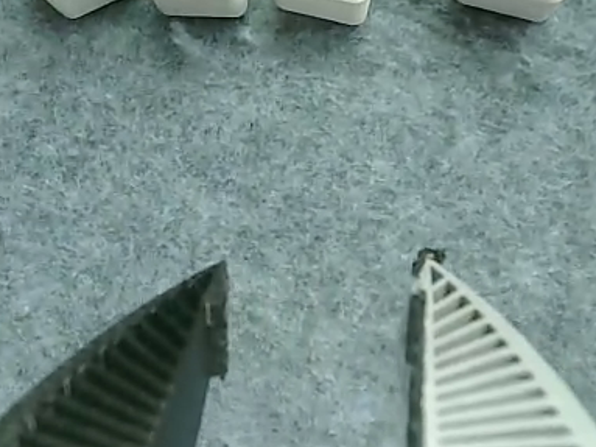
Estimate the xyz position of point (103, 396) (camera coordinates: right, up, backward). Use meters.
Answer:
(-0.026, -0.023, -0.095)

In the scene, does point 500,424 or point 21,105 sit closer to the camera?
point 500,424

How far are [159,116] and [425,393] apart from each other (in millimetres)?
151

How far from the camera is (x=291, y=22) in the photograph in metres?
0.221

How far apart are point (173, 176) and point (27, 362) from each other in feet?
0.247

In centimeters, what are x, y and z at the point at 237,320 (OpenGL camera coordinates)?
(-1.9, -3.0, -21.8)

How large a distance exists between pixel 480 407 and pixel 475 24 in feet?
0.491

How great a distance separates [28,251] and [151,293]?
0.144 feet

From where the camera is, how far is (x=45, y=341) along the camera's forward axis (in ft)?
0.736

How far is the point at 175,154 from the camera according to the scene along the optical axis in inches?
8.77

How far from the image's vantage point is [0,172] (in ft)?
0.751

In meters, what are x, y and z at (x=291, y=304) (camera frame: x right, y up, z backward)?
(-0.002, -0.025, -0.216)

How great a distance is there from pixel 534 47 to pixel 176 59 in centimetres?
11.1

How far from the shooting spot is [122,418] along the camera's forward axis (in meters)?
0.093

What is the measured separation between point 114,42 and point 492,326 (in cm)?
16.5

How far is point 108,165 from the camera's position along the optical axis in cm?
22.5

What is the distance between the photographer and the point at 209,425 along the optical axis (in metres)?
0.217

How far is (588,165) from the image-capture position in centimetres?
20.9

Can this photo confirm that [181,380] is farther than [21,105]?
No

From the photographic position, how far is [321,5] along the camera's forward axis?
20.5 cm
